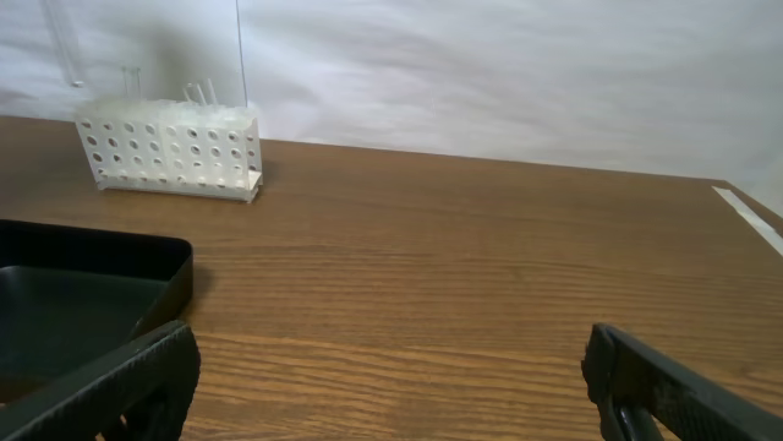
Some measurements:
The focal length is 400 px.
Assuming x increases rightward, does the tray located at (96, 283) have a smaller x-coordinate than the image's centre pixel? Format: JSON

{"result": "yes"}

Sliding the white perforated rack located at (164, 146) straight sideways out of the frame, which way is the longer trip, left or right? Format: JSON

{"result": "right"}

